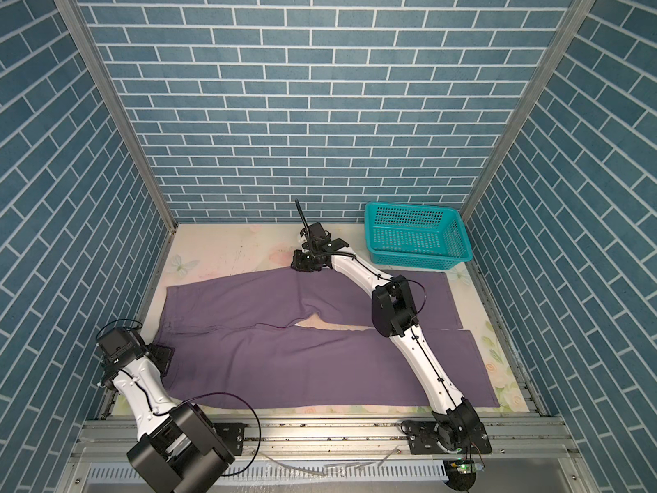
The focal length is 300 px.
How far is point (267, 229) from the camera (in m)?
1.231
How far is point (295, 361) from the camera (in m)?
0.881
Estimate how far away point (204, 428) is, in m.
0.434
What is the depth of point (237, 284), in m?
1.034
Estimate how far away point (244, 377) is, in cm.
84.4
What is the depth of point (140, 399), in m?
0.472
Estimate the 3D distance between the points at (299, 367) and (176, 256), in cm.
62.2
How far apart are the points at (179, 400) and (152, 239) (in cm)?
59.8
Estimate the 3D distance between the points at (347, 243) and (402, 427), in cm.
48.9
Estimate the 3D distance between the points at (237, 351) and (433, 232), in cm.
86.4
